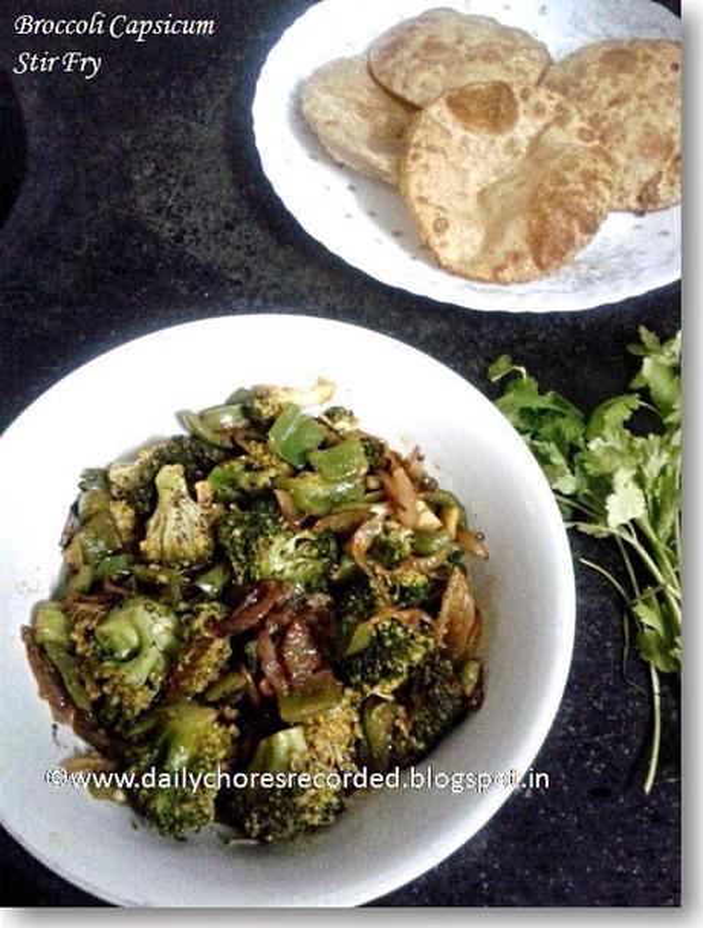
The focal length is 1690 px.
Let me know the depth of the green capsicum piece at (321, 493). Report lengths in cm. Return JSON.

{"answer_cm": 63.8}

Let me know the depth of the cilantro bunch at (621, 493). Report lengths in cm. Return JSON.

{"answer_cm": 66.8}

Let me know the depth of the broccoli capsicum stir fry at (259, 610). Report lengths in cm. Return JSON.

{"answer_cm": 61.3}

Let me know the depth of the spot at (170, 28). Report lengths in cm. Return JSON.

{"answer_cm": 69.2}

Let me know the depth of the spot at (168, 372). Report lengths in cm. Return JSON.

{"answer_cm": 65.3}

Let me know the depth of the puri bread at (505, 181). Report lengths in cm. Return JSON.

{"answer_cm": 76.0}

